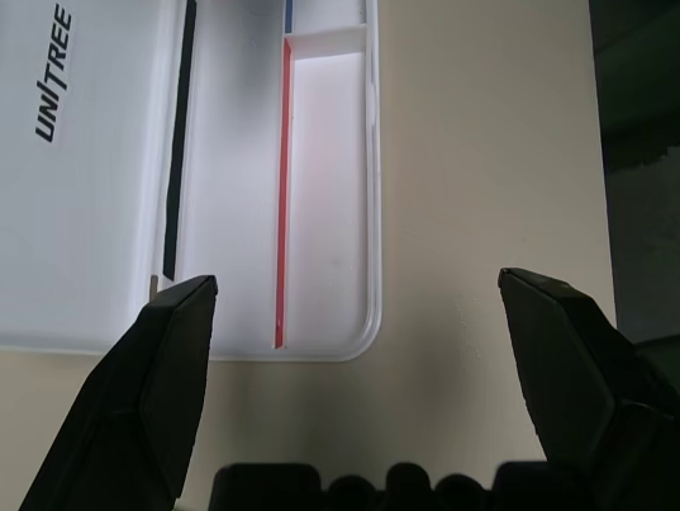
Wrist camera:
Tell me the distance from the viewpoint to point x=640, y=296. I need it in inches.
It's about 38.7 in away.

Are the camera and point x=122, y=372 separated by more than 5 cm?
yes

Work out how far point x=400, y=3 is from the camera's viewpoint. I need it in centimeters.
It's about 23.0 cm away.

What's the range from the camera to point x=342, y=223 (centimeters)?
Point x=342, y=223 sits about 20.1 cm away.

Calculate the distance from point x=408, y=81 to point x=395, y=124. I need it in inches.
They're about 0.8 in apart.

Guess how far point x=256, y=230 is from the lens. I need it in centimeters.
20.3 cm, roughly.

